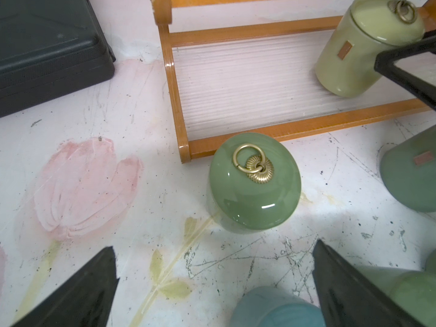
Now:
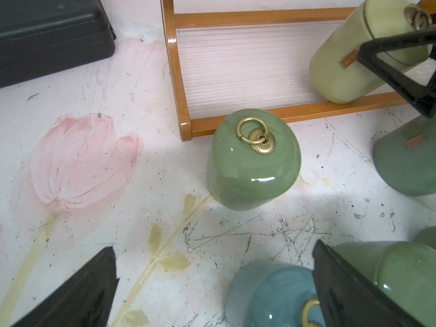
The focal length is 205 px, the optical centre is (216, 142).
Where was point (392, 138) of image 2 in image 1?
[400, 152]
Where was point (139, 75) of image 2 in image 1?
[138, 96]
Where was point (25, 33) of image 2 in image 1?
[26, 64]
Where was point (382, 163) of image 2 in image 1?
[390, 178]
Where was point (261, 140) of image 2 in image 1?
[258, 169]
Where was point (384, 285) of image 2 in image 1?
hidden
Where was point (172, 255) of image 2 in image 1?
[174, 282]
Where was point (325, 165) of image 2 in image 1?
[330, 182]
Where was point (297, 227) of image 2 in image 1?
[301, 249]
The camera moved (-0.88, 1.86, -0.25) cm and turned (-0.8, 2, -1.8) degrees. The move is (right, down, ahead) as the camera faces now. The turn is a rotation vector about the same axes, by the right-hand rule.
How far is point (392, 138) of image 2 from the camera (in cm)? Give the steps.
Same point in image 1: (400, 152)
Lens distortion: small
Without the rotation = (400, 152) rotated by (0.8, -2, 1.8) degrees = (387, 154)
Shift in y = 154 − 138 = 16 px
Pixels from centre = 154 − 142 = 12 px
Depth = (focal length × move down − pixels from centre × move ahead) ÷ shift = (205 × 1.86 − 12 × (-0.25)) ÷ 16 = (381.3 − (-3)) ÷ 16 = 384.3 ÷ 16 = 24.0 cm
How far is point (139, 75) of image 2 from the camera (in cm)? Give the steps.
Same point in image 1: (138, 96)
Lens distortion: small, but non-square pixels can throw off triangulation
Depth by eye ≈ 27.6 cm
